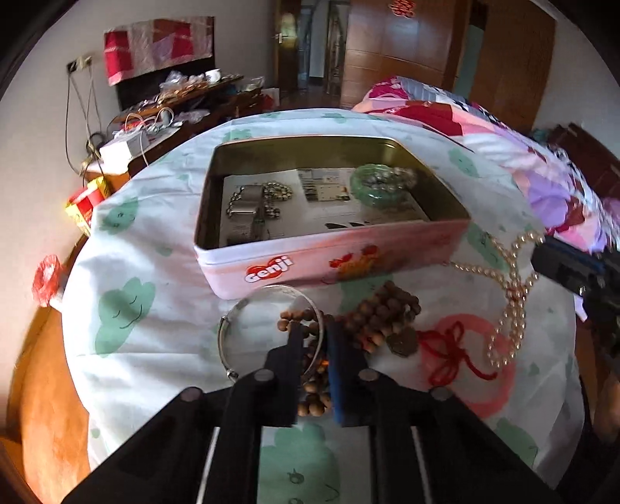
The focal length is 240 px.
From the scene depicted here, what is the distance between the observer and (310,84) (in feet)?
11.771

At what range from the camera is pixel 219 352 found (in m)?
0.124

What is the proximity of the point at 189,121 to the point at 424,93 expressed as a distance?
1285 millimetres

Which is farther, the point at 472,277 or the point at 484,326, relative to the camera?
the point at 472,277

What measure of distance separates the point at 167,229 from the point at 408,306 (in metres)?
0.203

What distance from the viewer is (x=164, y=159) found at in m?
0.265

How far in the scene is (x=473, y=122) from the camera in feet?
1.929

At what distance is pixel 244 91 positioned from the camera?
54.53 inches

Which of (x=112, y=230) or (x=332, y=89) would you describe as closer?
(x=112, y=230)

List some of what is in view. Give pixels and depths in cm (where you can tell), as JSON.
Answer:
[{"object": "small dark pendant", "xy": [403, 343], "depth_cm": 14.0}, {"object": "green bangle", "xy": [376, 185]}, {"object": "silver bangle", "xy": [232, 313]}, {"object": "pink ring-shaped bangle", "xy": [503, 388]}, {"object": "red knotted cord", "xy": [450, 353]}, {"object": "open pink tin", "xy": [333, 259], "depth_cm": 14.7}]

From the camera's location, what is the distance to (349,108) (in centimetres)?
260.5

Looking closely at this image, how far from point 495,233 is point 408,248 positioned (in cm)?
15.5

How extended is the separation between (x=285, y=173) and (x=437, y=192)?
160 millimetres

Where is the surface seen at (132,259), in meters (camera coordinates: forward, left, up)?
(0.152, 0.145, 0.006)

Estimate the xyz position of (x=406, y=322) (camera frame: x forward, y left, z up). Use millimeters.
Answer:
(130, -55, -32)

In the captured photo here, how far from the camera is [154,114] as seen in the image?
0.812 meters

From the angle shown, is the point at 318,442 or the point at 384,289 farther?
the point at 384,289

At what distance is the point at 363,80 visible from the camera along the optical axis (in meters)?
2.241
